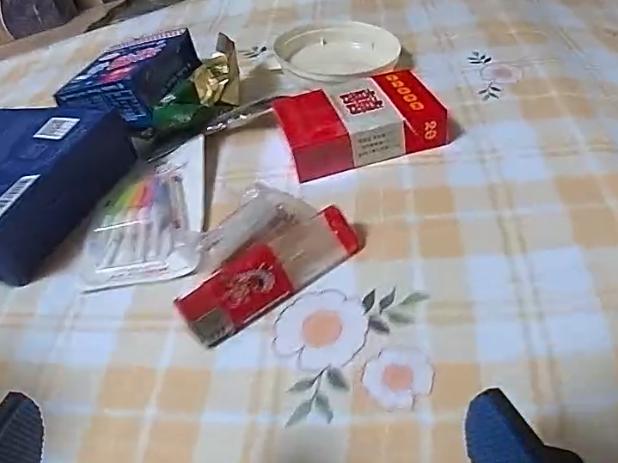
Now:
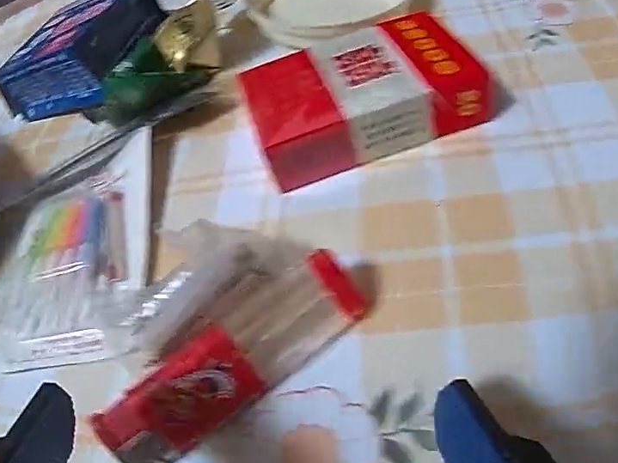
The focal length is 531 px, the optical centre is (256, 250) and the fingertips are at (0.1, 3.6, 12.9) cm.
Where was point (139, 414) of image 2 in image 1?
[212, 296]
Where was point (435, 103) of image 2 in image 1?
[408, 130]
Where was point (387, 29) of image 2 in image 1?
[378, 80]
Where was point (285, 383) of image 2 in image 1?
[305, 288]
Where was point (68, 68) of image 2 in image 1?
[123, 95]
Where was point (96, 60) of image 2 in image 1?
[146, 92]
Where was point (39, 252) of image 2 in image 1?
[115, 211]
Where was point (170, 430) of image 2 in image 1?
[231, 310]
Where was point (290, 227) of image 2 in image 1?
[307, 200]
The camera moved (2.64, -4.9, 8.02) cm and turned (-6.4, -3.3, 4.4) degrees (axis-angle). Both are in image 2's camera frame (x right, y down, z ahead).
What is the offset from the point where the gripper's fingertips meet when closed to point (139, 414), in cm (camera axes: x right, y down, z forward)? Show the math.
Match in image 1: (212, 296)
Lens distortion: small
With the camera's turn undone = (212, 296) rotated by (6.4, 3.3, -4.4) degrees = (244, 239)
Parallax in y = 239 - 414 = -175 px
Pixels from centre = 239 - 250 = -11 px
Depth = (focal length * move down - pixels from centre * move ahead) / parallax = (531 * (-4.9) - (-11) * 8.02) / (-175) = (-2601.9 - (-88.22)) / (-175) = -2513.68 / (-175) = 14.4 cm
Right of the camera ≈ -3.3 cm
Down from the camera ≈ 4.7 cm
From the fingertips = (right, down, depth) - fingertips = (-3.3, 4.7, 14.4) - (0.1, 3.6, 12.9) = (-3.4, 1.1, 1.5) cm
Between the fingers? maybe
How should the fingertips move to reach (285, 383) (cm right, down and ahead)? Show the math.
Match in image 1: (305, 288)
Lens distortion: small
With the camera's turn undone = (305, 288) rotated by (6.4, 3.3, -4.4) degrees = (336, 224)
Parallax in y = 224 - 383 = -159 px
Pixels from centre = 224 - 250 = -26 px
Depth = (focal length * move down - pixels from centre * move ahead) / parallax = (531 * (-4.9) - (-26) * 8.02) / (-159) = (-2601.9 - (-208.52)) / (-159) = -2393.38 / (-159) = 15.1 cm
Right of the camera = (x - centre x) * depth / focal length = (285 - 256) * 15.1 / 531 = 0.8 cm
Down from the camera = (y - centre y) * depth / focal length = (383 - 250) * 15.1 / 531 = 3.8 cm
From the fingertips = (right, down, depth) - fingertips = (0.8, 3.8, 15.1) - (0.1, 3.6, 12.9) = (0.7, 0.2, 2.2) cm
Between the fingers? no
